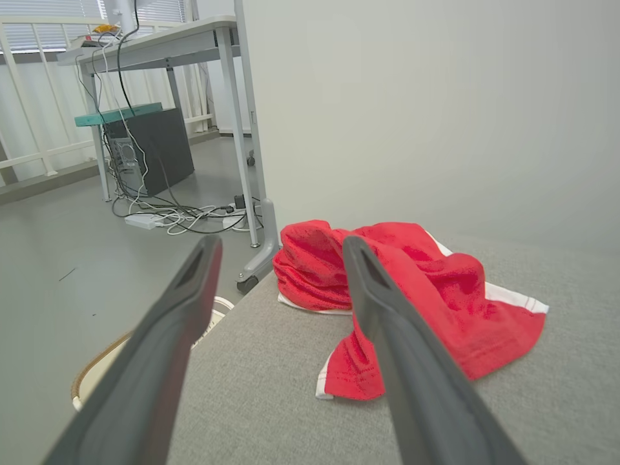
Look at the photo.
How far away from the viewer does the point at (203, 121) sit in centimeters? Tell me briefly.
Close to 347.9 cm.
With the point at (212, 405) as zero, what's the depth of the point at (540, 24) in centimeters? Tell me briefly.
Around 27.9 cm deeper.
Distance of the point at (46, 283) from camera < 70 cm? Write 1 for yes and 0 for no.
0
how much farther is the point at (17, 292) compared to the point at (586, 403)
Report lengths in centimeters. Answer in a sentence.
That's about 94.6 cm.
how far the point at (203, 121) from the point at (586, 403)
Report lengths in centimeters. Tell me briefly.
380.1 cm or so.
